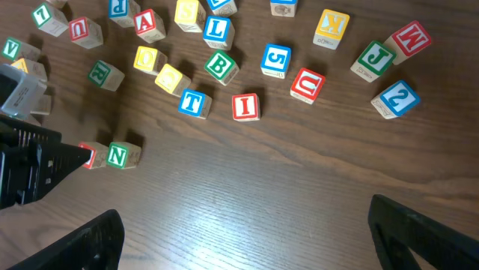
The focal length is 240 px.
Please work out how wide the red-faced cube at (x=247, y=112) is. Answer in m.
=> 0.031 m.
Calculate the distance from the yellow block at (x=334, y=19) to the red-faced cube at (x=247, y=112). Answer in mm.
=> 144 mm.
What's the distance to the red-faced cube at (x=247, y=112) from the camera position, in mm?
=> 289 mm.
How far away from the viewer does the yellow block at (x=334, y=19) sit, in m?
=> 0.272 m.
